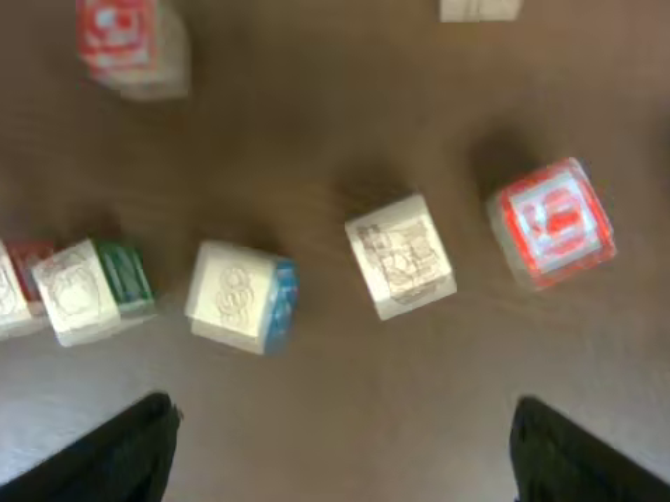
If the block at <393, 236> and the pale wooden cube at <90, 278> are sorted by x with reverse=False, which ends up last, the pale wooden cube at <90, 278> or the block at <393, 236>?
the block
Between the red-faced cube at <551, 226> and the block at <393, 236>, which has the larger pixel column number, counting from the image's left edge: the block at <393, 236> or the red-faced cube at <551, 226>?
the red-faced cube
Suppose the picture is spun 180°: on which side of the pale wooden cube at <90, 278> does the red-faced cube at <551, 226> land, right or left?
left
